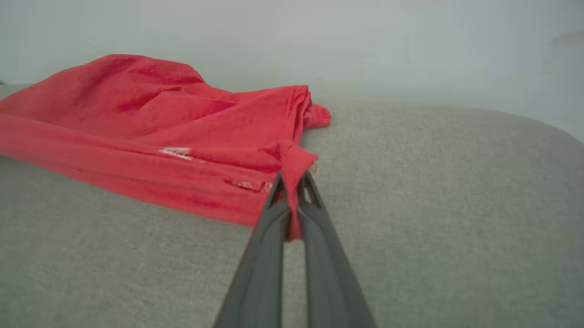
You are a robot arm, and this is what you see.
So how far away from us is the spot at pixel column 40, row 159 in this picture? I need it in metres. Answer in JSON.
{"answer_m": 0.226}
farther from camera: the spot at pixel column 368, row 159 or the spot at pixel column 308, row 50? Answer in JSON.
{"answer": "spot at pixel column 308, row 50"}
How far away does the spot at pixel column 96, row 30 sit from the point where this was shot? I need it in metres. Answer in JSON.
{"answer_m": 0.401}
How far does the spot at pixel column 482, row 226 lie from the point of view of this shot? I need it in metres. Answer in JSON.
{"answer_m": 0.178}
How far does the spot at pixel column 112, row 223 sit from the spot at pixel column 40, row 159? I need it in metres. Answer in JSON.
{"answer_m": 0.131}
